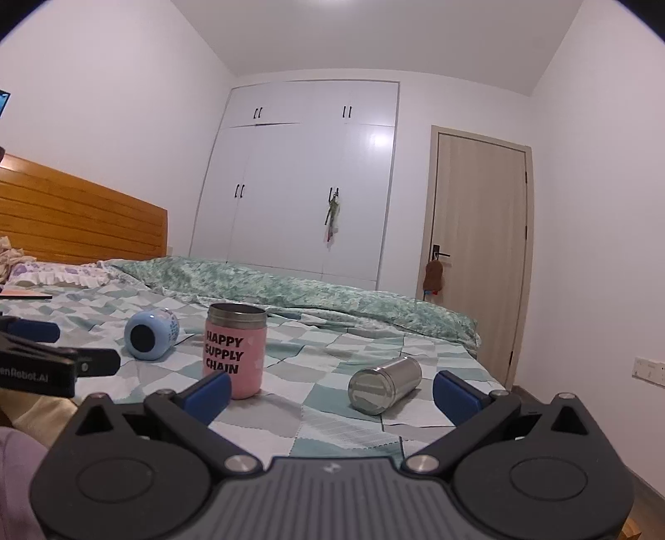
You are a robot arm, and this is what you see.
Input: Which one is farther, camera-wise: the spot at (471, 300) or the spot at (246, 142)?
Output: The spot at (246, 142), I'd say.
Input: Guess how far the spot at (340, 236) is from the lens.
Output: Looks like 2.38 m.
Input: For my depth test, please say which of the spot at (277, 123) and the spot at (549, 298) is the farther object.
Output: I'd go with the spot at (277, 123).
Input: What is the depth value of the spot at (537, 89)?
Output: The camera is 1.85 m from the spot at (537, 89).
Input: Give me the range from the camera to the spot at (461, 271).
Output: 2.21 m, roughly.
